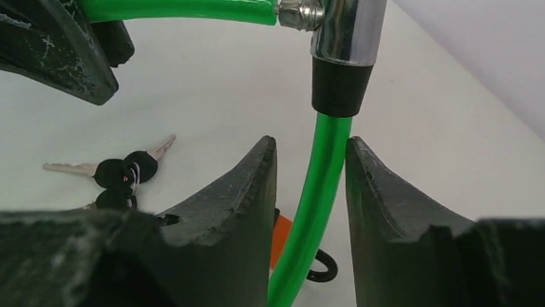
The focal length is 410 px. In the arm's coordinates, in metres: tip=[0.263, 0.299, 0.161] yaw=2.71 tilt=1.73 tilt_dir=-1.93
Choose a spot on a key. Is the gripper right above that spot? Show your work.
Key: pixel (140, 161)
Going straight down, the gripper lands at: (309, 144)
Offset right in the picture ≈ -0.067 m
Offset up in the picture ≈ 0.080 m (measured parallel to the ground, though from here the point appears below the landing spot)
Picture right, in the arm's axes = (cos(yaw), sin(yaw)) = (cos(2.71), sin(2.71)) = (-0.908, 0.418)
Picture up, in the arm's axes = (-sin(yaw), cos(yaw)) = (-0.418, -0.908)
Move = offset right × picture right + offset up × picture up = -0.067 × (-0.908, 0.418) + 0.080 × (-0.418, -0.908) = (0.027, -0.101) m
Target = tip + move = (0.263, 0.299) + (0.027, -0.101) = (0.290, 0.198) m
Distance to move = √(0.027² + (-0.101)²) = 0.105 m
Lined up (within 0.02 m)? 0.105 ≥ 0.02, so no
